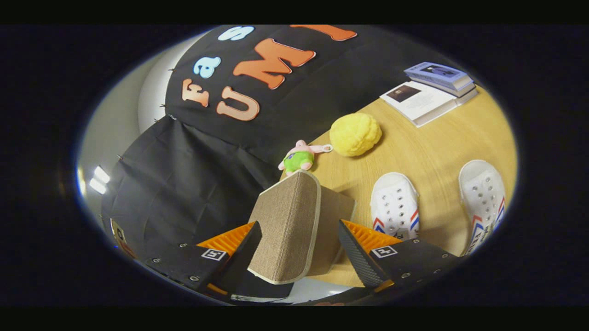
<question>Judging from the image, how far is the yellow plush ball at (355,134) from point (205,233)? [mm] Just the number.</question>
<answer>1003</answer>
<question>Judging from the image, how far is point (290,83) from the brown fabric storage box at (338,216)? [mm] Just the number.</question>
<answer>581</answer>
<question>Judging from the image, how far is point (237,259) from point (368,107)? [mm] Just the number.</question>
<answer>527</answer>
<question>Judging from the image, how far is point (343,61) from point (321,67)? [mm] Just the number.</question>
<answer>102</answer>
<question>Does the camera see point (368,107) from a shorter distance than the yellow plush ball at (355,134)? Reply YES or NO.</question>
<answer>NO</answer>
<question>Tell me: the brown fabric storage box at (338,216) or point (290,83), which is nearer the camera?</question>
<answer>brown fabric storage box at (338,216)</answer>
